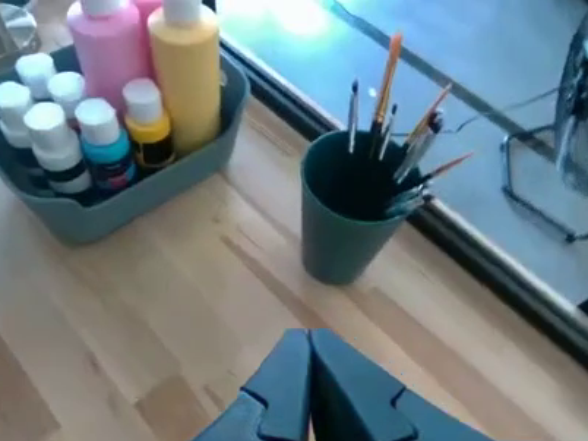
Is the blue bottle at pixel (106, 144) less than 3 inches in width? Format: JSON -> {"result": true}
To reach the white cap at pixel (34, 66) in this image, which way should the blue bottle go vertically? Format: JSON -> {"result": "up"}
